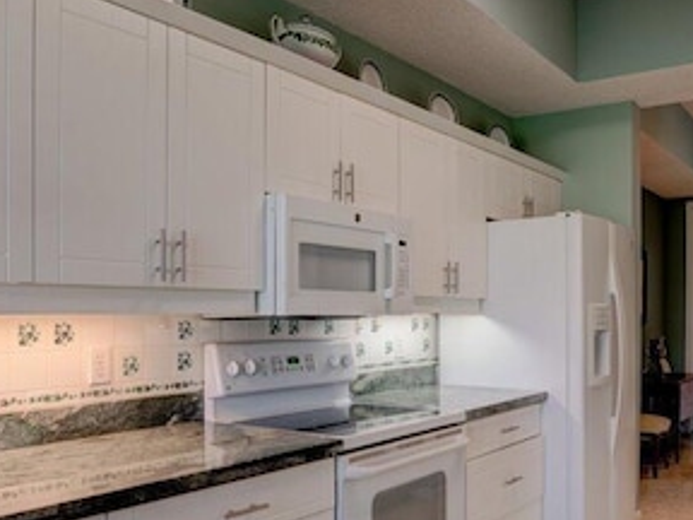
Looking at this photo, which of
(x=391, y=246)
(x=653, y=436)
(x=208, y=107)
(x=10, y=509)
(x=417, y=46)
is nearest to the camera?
(x=10, y=509)

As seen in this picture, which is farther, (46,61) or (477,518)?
(477,518)

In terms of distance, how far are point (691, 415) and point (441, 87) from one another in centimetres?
392

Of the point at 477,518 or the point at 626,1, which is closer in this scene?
the point at 477,518

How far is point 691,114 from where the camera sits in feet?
17.8

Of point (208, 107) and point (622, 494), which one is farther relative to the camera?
point (622, 494)

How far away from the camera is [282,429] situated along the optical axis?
230 cm

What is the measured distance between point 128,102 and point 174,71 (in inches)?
7.2

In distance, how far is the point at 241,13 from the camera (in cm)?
267

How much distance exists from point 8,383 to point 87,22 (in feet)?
3.21

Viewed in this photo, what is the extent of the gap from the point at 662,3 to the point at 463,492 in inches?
101

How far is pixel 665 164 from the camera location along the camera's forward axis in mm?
5328

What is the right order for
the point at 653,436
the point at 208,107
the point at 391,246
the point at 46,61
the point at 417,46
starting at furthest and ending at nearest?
the point at 653,436 → the point at 417,46 → the point at 391,246 → the point at 208,107 → the point at 46,61

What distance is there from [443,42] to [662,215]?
4737 mm

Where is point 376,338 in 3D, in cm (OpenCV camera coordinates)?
(15, 37, 325)

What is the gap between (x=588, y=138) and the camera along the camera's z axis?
4.07 m

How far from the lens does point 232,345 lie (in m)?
2.50

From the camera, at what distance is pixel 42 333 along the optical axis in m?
2.08

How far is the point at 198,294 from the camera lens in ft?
7.02

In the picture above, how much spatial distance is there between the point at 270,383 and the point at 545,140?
2.52 metres

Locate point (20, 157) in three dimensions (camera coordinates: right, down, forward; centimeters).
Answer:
(-75, -23, 177)

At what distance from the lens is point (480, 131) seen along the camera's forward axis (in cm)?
401

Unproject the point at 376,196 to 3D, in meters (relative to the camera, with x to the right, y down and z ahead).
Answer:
(0.13, -0.25, 2.81)
